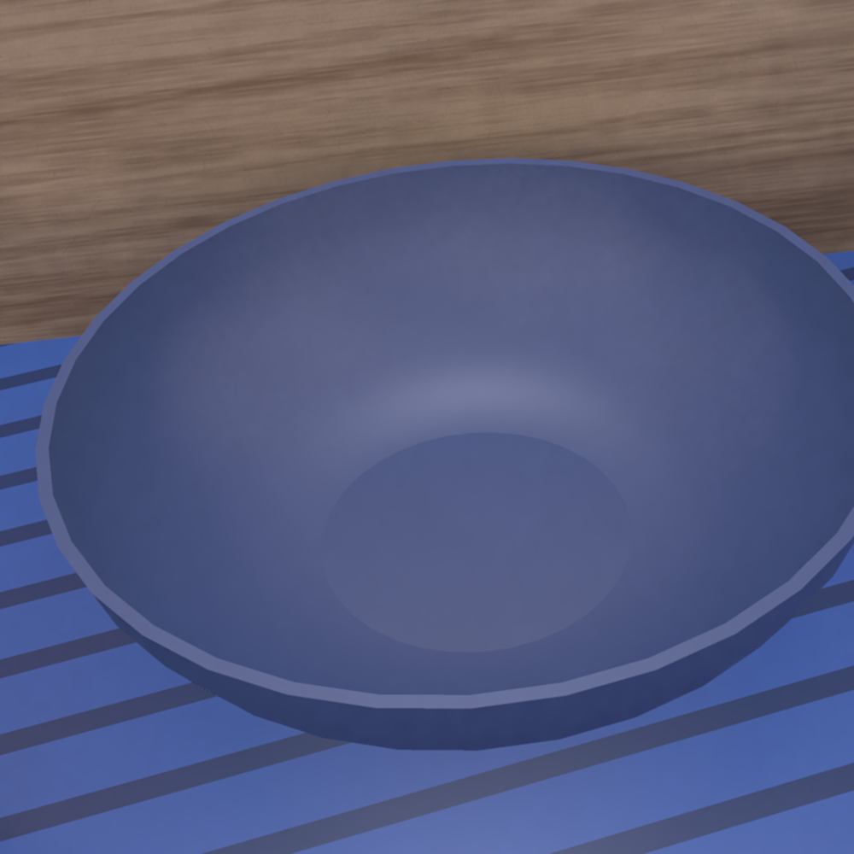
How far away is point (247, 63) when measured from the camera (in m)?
0.39

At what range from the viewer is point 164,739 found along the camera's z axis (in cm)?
32.1

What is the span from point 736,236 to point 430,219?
88 millimetres

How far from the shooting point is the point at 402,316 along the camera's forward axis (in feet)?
1.32

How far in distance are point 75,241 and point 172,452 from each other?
99 mm

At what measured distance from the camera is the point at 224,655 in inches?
12.24

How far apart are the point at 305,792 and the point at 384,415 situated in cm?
12.2

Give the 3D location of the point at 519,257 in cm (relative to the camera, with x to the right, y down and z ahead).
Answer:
(2.7, -4.9, 40.1)

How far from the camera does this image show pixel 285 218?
390mm

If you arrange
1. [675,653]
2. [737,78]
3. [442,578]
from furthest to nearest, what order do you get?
[737,78], [442,578], [675,653]

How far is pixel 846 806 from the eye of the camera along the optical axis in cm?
29.0

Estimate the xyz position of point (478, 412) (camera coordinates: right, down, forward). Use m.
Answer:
(0.014, -0.004, 0.392)

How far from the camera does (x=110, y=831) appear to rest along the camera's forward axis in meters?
0.30

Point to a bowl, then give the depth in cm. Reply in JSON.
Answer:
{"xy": [461, 450], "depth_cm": 38.1}

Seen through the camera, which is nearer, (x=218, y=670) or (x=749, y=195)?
(x=218, y=670)

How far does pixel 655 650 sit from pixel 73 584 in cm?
15.1

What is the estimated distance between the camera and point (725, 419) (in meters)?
0.36

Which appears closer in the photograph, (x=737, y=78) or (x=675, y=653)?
(x=675, y=653)
